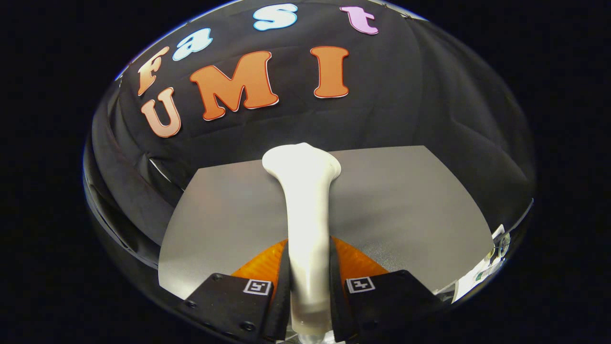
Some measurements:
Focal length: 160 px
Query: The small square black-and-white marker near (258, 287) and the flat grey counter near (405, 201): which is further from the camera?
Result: flat grey counter
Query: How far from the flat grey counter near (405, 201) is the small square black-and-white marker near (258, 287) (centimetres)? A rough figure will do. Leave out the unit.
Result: 21
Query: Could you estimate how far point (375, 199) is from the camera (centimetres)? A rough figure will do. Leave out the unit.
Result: 20
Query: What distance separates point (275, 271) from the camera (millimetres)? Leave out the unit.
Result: 84
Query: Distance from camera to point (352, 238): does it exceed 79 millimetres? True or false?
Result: True
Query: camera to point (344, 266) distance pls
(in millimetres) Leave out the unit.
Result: 89
